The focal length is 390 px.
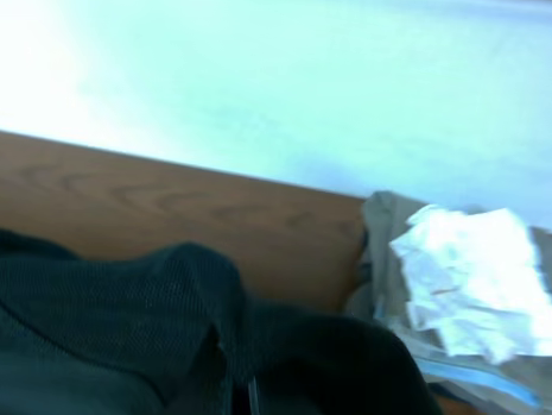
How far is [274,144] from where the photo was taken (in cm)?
68.5

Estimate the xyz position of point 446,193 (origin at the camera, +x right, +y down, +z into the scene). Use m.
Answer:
(0.296, -0.025, 0.704)

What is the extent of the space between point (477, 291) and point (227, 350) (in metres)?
0.500

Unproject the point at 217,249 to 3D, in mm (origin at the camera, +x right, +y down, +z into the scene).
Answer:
(-100, 71, 650)

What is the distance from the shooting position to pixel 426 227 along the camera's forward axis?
56.8 centimetres

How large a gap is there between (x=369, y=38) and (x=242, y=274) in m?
0.389

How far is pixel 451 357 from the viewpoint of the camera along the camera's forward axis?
0.483 metres

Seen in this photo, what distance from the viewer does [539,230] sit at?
2.308 ft

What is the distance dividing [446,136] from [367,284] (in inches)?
10.31

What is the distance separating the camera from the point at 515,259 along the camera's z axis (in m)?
0.545

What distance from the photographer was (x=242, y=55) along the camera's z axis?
56.7cm

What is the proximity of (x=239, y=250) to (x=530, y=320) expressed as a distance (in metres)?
0.404

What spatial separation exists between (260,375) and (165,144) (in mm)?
713

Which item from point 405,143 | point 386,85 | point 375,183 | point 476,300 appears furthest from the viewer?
point 375,183

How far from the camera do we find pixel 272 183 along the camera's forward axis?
2.495ft

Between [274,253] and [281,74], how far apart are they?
288 mm

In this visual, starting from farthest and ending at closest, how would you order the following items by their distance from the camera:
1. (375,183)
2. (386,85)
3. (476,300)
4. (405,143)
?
(375,183) → (405,143) → (386,85) → (476,300)

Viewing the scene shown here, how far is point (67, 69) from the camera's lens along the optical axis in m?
0.635

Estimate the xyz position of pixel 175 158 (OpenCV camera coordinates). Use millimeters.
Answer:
(-203, -98, 756)

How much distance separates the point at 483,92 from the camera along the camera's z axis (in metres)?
0.555

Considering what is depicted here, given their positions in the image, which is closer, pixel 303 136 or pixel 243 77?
pixel 243 77

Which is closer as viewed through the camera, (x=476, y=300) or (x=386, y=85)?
(x=476, y=300)

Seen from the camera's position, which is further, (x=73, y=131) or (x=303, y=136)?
(x=73, y=131)
